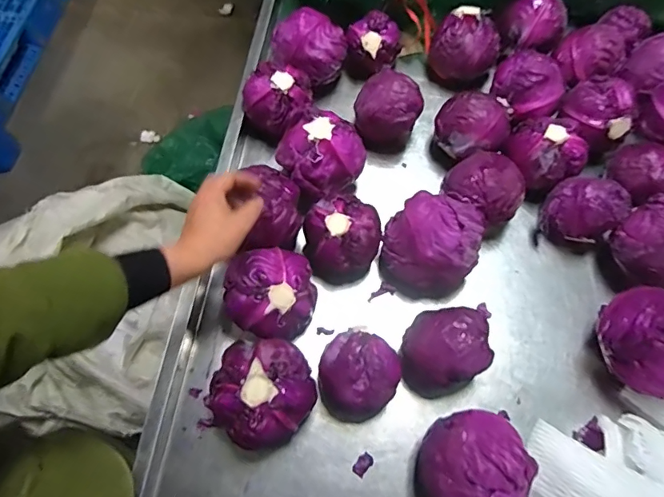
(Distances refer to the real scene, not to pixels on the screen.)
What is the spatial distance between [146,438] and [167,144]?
3.968 ft

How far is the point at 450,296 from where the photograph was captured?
0.691 meters

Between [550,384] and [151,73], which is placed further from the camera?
[151,73]

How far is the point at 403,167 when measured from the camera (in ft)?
2.593

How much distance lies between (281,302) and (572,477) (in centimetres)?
39.8

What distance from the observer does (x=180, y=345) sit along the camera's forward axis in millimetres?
625

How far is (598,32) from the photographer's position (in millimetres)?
749

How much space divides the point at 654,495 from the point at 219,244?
54.3 centimetres

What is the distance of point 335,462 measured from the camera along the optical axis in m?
0.607

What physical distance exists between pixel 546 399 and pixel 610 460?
0.103 m

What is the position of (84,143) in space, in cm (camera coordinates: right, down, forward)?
(-85.9, -36.6, 162.2)

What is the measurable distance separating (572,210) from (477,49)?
12.11 inches

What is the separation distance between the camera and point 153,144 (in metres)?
1.654

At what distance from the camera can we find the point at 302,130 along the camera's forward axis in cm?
67.8

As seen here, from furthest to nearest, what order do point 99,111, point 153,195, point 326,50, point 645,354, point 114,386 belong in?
point 99,111
point 153,195
point 114,386
point 326,50
point 645,354

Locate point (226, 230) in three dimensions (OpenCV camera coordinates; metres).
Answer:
(-0.114, -0.020, 0.511)

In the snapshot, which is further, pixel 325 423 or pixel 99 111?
pixel 99 111

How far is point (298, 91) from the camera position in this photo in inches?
28.68

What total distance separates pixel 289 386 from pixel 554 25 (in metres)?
0.728

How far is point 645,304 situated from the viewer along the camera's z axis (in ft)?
1.886

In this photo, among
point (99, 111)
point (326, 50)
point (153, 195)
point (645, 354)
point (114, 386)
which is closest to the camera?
point (645, 354)

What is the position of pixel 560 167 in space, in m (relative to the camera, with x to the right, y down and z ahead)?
(0.342, -0.122, 0.698)

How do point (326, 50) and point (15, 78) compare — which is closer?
point (326, 50)
